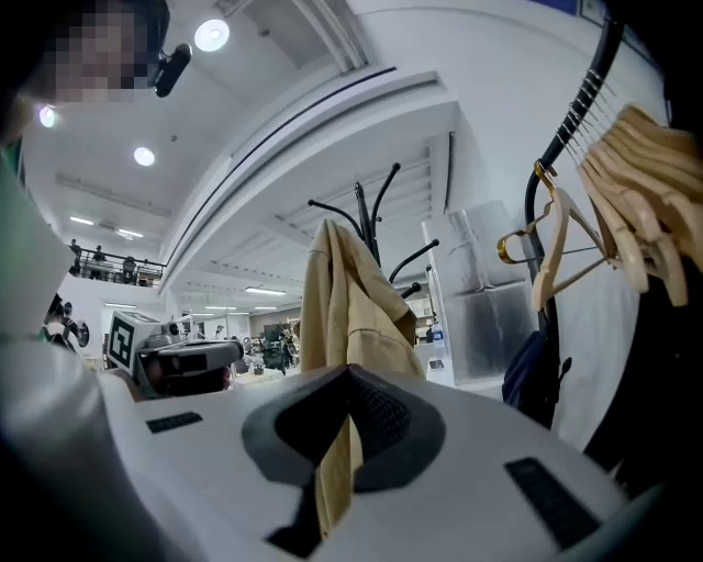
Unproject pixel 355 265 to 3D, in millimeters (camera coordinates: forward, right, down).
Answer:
(275, 8, -28)

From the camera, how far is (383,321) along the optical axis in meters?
0.21

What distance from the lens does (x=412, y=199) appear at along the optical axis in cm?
189.6

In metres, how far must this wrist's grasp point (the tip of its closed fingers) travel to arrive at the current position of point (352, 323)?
0.10

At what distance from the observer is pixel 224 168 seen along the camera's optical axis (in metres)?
2.67

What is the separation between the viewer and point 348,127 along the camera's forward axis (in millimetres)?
834

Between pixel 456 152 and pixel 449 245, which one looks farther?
pixel 456 152

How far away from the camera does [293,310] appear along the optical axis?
513.7 centimetres

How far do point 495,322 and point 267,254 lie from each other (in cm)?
317.8

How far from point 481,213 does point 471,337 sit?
48.8cm

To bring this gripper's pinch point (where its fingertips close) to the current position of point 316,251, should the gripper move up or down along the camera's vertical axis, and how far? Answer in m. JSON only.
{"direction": "up", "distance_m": 0.102}

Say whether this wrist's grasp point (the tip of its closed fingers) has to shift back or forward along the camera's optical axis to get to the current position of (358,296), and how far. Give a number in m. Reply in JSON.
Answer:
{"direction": "forward", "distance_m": 0.133}

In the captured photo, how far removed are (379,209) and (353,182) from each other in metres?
0.60

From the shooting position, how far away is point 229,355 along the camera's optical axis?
0.16 meters

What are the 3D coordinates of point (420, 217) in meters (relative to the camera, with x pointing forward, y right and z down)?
(2.340, 1.061, -0.985)

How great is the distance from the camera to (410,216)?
7.495 feet

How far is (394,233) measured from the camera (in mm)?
2718

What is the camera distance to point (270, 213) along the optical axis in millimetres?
1765

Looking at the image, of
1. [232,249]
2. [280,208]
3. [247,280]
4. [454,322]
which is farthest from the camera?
[247,280]

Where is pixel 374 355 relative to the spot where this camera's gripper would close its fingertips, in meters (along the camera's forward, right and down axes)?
(0.077, 0.034, 0.032)

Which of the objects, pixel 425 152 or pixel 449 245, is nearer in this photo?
pixel 449 245

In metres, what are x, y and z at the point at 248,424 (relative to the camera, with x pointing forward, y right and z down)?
(0.041, -0.035, 0.049)

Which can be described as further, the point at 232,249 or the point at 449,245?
the point at 232,249

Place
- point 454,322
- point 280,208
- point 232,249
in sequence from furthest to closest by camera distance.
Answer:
point 232,249 → point 280,208 → point 454,322

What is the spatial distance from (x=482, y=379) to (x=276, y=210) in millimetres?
2239

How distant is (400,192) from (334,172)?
3.224 feet

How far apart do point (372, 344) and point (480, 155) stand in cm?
113.2
